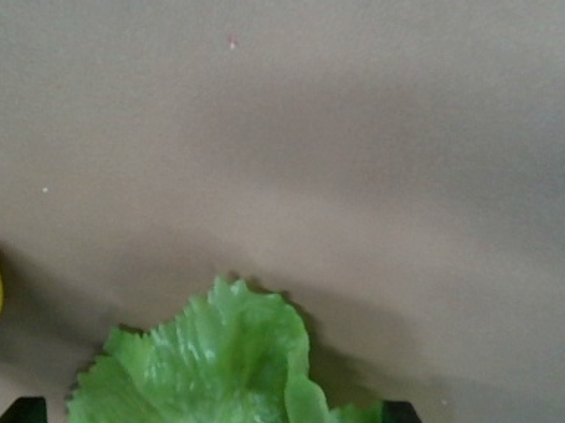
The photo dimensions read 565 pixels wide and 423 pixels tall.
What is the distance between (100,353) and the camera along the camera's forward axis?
0.580ft

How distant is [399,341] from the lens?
0.533ft

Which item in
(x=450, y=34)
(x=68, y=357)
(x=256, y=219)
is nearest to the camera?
(x=450, y=34)

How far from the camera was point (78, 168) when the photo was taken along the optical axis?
0.157 metres

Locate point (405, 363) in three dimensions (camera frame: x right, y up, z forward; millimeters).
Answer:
(35, -44, 165)

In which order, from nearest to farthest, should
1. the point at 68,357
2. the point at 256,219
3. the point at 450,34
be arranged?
the point at 450,34 < the point at 256,219 < the point at 68,357

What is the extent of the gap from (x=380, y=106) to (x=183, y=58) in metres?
0.051

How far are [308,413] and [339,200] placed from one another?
0.189 ft

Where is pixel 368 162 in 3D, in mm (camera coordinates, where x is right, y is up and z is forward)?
(22, 13, 146)

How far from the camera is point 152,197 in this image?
0.157 metres

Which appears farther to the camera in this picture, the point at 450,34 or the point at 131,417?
the point at 131,417

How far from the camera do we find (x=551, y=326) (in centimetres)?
15.6

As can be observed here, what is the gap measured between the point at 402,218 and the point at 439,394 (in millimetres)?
56

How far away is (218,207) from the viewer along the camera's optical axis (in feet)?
0.511

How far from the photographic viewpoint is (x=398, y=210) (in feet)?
0.491

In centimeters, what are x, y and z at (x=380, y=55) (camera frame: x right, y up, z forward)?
(2.3, 3.8, 13.7)

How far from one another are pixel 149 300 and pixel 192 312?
1.5 centimetres

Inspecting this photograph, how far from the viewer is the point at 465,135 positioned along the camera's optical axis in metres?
0.141

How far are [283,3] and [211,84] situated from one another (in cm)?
2.7

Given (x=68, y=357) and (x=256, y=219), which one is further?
(x=68, y=357)

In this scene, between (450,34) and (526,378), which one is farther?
(526,378)

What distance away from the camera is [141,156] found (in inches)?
6.05

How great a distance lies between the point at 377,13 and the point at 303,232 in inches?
2.31
